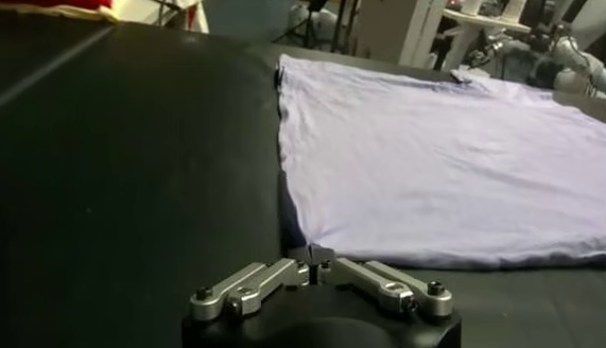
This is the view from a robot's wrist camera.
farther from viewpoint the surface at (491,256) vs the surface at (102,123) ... The surface at (102,123).
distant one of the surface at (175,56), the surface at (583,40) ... The surface at (583,40).
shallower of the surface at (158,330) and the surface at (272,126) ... The surface at (158,330).
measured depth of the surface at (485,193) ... 13.5 inches.
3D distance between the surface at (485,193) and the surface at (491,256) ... 4.0 inches.
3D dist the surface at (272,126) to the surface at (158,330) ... 9.6 inches.
